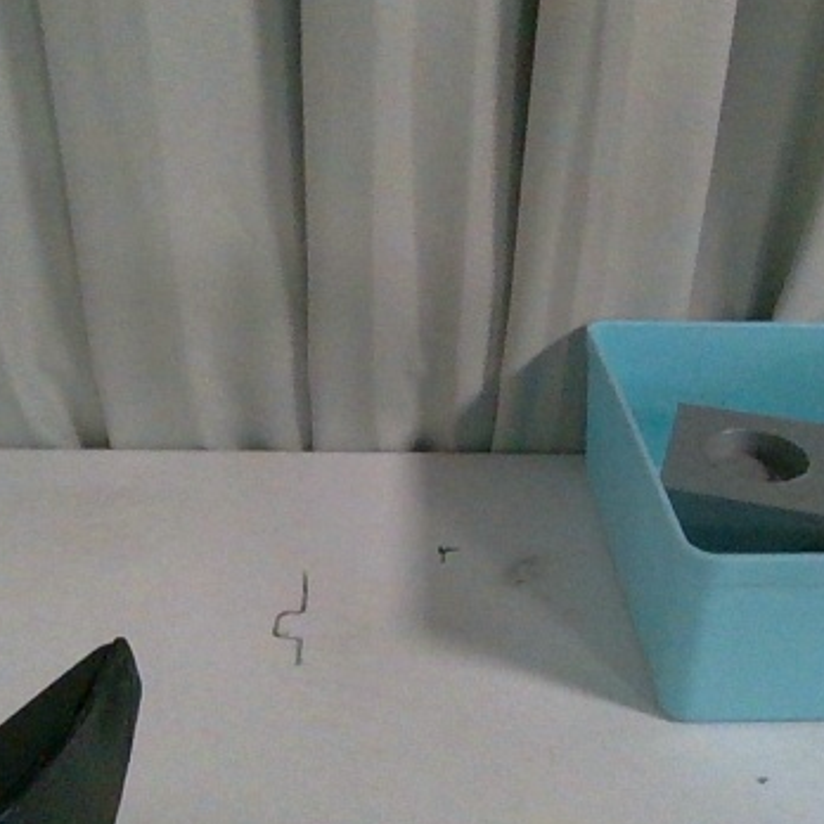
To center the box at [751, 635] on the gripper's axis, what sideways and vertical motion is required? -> right 13.2 centimetres; down 19.4 centimetres
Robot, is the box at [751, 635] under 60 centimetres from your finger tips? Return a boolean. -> true
